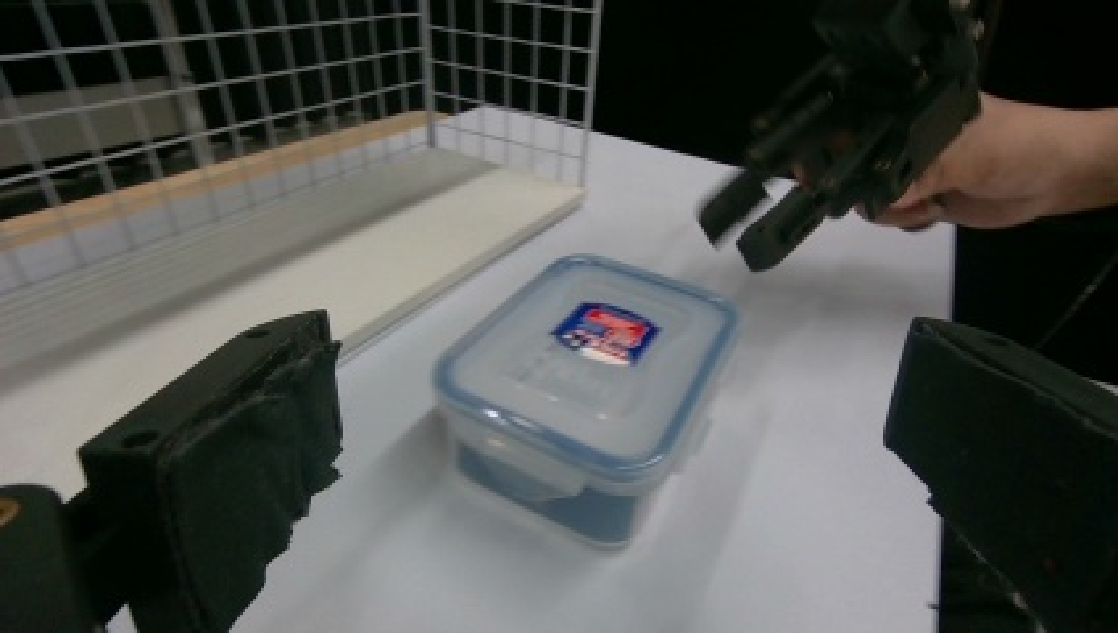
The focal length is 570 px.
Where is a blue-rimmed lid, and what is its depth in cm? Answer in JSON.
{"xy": [586, 394], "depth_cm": 20.2}
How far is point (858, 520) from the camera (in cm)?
22.6
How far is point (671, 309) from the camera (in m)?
0.252
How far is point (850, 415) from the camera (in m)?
0.278
